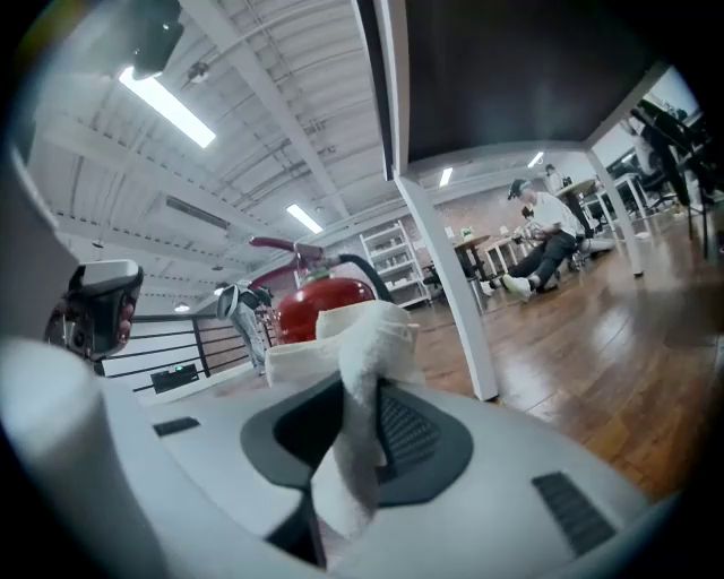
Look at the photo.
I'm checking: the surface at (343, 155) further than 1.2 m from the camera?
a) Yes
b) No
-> a
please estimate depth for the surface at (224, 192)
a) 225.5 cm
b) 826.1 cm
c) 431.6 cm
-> a
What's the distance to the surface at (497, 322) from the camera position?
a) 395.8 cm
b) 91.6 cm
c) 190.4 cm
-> b
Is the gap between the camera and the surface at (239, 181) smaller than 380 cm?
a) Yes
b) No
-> a
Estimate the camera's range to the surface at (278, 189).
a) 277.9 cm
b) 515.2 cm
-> a
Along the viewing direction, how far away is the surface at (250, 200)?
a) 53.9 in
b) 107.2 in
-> b
